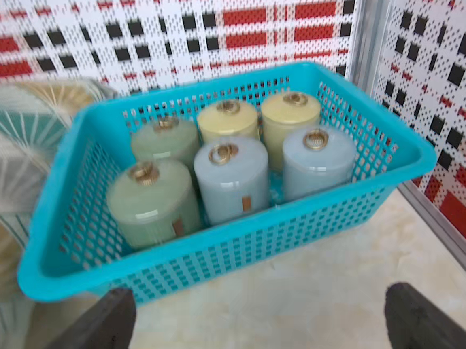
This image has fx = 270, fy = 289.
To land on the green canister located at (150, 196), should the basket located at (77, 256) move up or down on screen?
Up.
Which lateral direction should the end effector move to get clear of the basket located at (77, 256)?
Right.
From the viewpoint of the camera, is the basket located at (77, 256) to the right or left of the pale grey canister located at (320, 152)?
Left.
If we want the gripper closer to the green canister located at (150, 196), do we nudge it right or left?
Left.
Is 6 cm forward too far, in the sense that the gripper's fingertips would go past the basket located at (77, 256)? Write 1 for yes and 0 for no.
0
